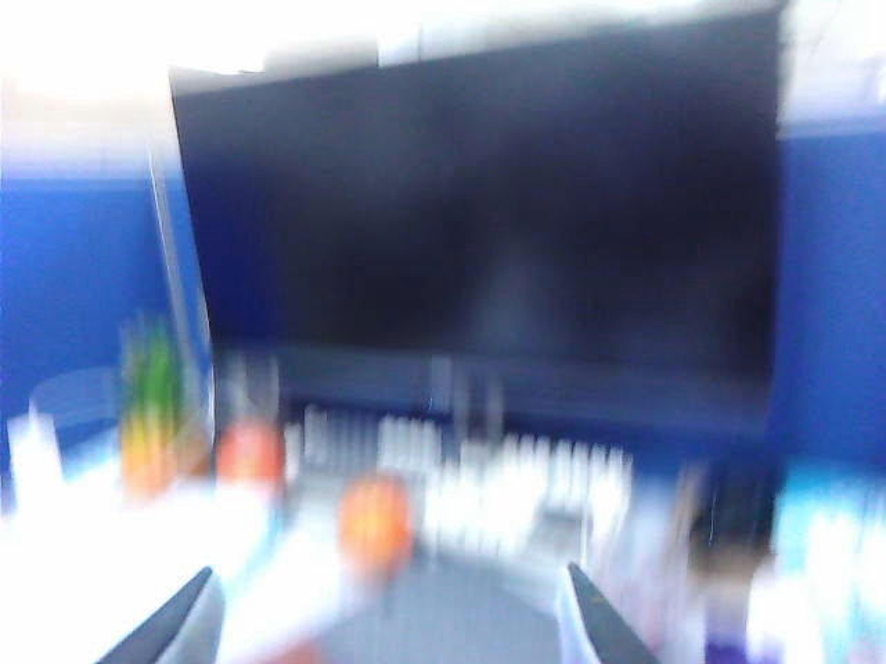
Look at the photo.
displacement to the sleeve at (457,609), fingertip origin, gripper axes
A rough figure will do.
1 centimeter to the right / 37 centimeters down / 25 centimeters forward
